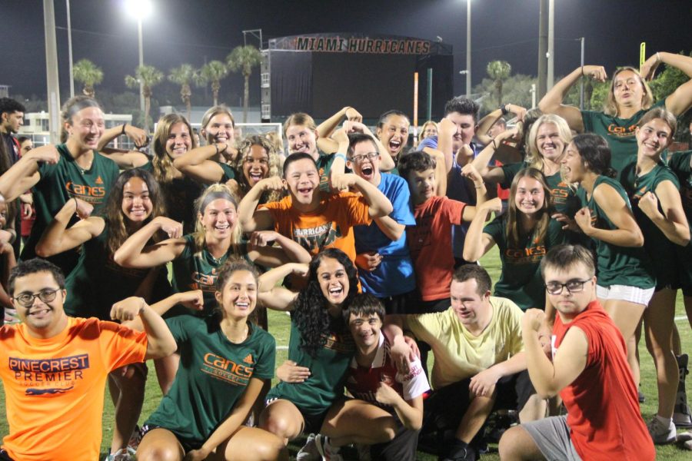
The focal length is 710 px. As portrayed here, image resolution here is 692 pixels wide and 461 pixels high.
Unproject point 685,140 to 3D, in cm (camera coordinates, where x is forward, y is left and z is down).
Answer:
(2848, -1353, -360)

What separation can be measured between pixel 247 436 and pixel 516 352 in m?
1.78

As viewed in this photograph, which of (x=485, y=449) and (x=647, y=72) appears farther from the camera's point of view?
(x=647, y=72)

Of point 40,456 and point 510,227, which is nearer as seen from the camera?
point 40,456

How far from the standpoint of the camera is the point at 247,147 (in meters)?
5.54

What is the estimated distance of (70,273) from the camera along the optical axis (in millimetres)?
4930

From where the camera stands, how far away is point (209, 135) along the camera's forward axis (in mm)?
5859

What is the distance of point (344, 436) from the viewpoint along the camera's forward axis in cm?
436

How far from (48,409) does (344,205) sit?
2287 millimetres

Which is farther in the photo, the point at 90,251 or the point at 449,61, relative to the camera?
the point at 449,61

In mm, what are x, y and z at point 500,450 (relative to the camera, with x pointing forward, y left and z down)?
(3707, -800, 1143)

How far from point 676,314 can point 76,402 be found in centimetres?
693

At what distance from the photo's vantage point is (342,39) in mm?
61156

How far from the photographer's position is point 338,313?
4.46 m

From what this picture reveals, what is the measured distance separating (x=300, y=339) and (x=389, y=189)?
1339 mm

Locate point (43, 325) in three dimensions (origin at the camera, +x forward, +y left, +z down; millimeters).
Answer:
(3570, 1512, 474)

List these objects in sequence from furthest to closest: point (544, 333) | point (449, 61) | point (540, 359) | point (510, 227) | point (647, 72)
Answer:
point (449, 61) → point (647, 72) → point (510, 227) → point (544, 333) → point (540, 359)

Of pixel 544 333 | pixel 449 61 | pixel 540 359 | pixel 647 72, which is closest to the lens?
pixel 540 359

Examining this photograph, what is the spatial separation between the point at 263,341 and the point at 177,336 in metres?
0.49

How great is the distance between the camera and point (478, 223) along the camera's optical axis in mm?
4879

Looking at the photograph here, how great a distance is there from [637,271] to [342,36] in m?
58.9

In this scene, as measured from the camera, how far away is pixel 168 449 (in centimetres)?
382

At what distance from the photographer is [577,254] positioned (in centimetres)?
345
